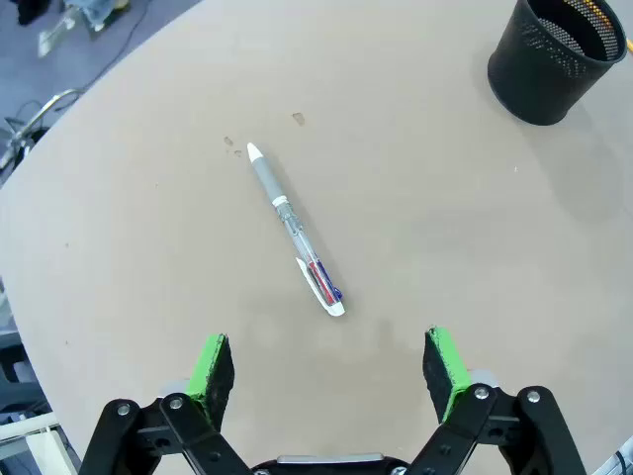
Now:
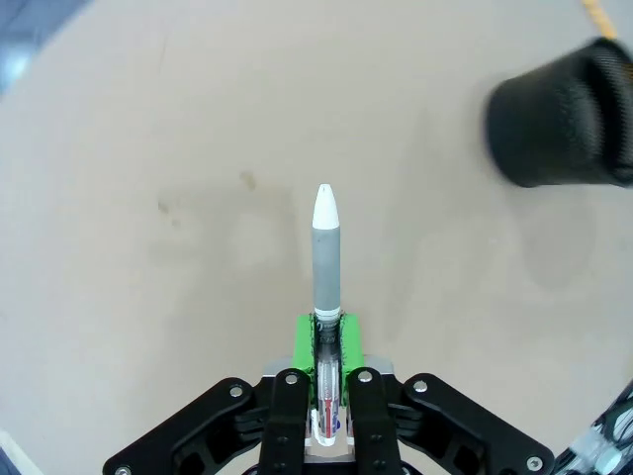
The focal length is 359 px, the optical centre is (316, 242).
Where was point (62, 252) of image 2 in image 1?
[136, 180]
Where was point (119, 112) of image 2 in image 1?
[202, 75]
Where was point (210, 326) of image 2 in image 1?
[253, 241]
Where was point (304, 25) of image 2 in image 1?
[343, 16]
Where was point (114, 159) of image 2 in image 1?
[193, 107]
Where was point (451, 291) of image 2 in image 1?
[480, 218]
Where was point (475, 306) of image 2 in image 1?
[506, 236]
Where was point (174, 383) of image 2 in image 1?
[210, 301]
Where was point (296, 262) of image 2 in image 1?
[334, 184]
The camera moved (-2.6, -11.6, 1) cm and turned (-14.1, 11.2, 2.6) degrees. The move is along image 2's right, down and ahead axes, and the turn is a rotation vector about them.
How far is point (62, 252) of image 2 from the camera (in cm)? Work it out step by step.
In image 1: (136, 180)
Lens distortion: too large to triangulate
Depth ~ 21.5 cm
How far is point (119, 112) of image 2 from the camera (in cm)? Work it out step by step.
In image 1: (202, 75)
Lens distortion: too large to triangulate
Depth ~ 20.3 cm
